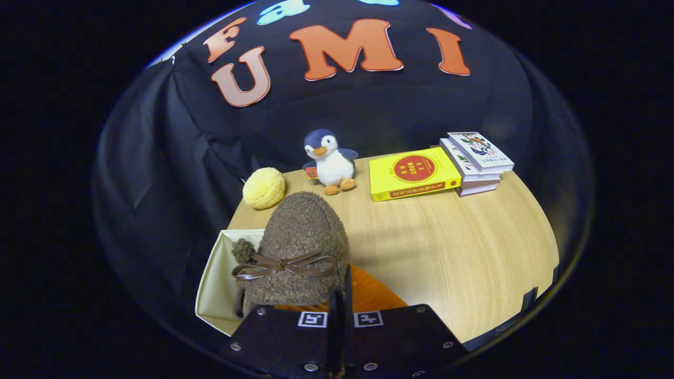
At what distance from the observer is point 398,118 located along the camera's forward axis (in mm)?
609

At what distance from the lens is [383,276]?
1.123 ft

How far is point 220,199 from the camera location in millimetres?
856

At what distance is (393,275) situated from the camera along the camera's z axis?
0.34 metres

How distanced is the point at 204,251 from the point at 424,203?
1119 millimetres

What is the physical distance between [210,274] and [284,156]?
28.84 inches

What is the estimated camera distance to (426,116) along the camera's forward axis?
57.8 cm

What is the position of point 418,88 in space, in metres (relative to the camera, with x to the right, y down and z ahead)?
(0.294, -0.479, 0.491)

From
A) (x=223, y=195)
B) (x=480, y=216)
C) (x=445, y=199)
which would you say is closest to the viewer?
(x=480, y=216)

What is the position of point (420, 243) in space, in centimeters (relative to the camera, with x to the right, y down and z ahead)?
(19.1, 13.0, 37.5)

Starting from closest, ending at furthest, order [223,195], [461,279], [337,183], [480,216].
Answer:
[461,279] < [480,216] < [337,183] < [223,195]

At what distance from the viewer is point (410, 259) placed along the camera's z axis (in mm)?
353

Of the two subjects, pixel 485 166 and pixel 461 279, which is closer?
pixel 461 279

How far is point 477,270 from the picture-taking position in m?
0.27

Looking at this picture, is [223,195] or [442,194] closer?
[442,194]

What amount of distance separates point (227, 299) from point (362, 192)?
51.5 centimetres

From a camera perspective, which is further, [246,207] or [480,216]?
[246,207]

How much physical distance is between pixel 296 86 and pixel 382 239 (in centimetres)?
69.7

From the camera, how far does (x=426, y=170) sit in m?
0.47

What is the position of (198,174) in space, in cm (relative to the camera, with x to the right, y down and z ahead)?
(-81.2, -14.3, 71.8)

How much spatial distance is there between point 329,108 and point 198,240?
1.04 metres

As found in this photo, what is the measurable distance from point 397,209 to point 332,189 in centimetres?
21.7

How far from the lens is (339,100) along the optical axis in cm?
57.9
